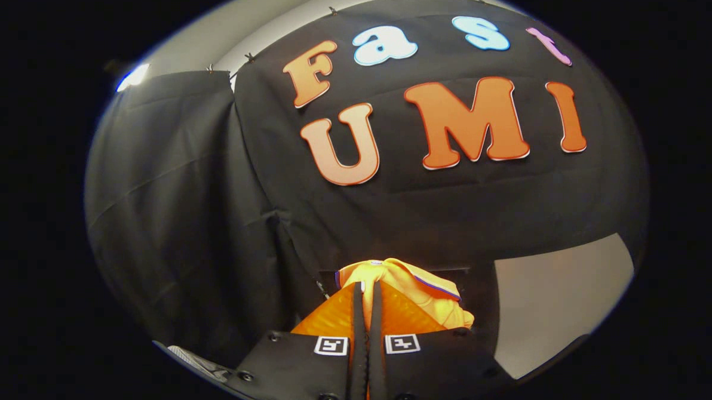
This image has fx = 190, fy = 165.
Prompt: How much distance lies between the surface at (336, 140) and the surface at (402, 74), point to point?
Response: 37.6 centimetres

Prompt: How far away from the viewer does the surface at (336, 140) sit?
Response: 70.3 centimetres

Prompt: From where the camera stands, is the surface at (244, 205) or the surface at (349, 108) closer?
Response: The surface at (349, 108)

